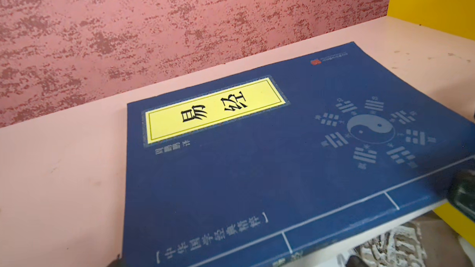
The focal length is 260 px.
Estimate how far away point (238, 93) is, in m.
0.187
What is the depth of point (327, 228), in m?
0.106
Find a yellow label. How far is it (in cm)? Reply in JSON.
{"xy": [215, 110], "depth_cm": 17.5}
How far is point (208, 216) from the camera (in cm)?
11.7
